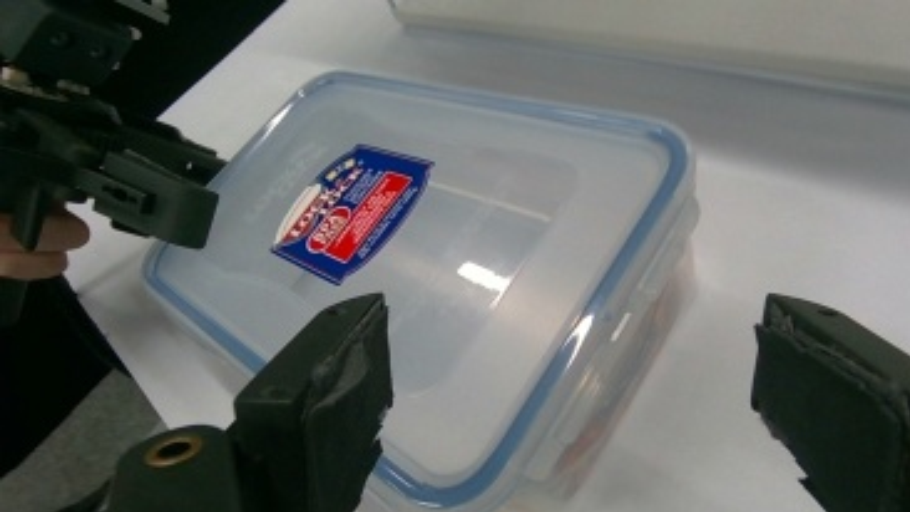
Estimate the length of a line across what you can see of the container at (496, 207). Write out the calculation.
Real size ≈ 18.8 cm
Edge pixels: (242, 150), (638, 379)
Size in pixels = sqrt((638 - 242)^2 + (379 - 150)^2) = 457 px
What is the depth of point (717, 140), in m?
0.234
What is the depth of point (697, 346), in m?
0.191
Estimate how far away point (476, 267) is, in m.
0.151
